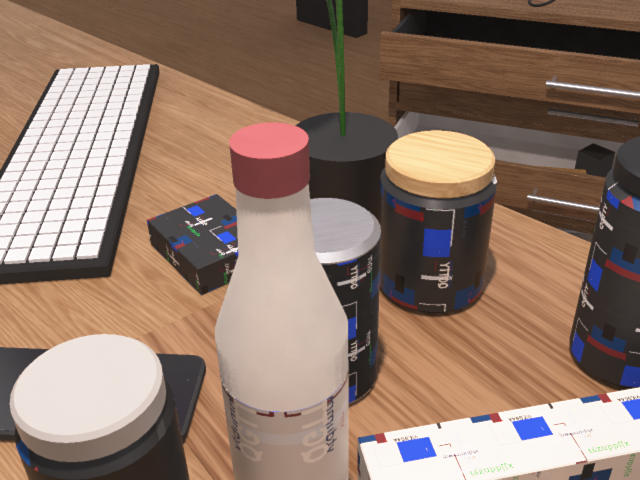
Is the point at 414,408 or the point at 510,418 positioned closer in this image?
the point at 510,418

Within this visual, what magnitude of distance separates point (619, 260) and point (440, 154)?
140mm

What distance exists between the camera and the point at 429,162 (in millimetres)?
502

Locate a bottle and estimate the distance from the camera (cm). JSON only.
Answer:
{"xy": [281, 321], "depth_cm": 30.2}

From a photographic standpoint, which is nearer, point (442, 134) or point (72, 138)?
point (442, 134)

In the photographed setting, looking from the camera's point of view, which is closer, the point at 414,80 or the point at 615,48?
the point at 414,80

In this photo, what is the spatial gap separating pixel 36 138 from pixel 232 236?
303mm

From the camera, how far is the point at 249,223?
28.7 centimetres

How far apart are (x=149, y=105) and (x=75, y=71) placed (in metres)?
0.140

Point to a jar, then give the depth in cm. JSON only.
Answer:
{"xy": [436, 220], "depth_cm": 49.6}

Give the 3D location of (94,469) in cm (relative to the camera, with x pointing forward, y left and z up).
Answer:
(28.5, 8.7, -8.9)

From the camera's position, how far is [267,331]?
0.994 feet

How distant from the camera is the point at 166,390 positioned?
31.8 centimetres

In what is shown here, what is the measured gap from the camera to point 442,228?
1.637 feet

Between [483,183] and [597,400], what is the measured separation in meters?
0.156

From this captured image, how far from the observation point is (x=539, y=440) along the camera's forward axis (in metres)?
0.404

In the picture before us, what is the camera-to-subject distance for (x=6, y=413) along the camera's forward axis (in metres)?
0.465

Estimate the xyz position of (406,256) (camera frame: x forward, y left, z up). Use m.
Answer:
(0.521, -0.061, -0.012)

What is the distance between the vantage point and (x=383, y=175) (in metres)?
0.525
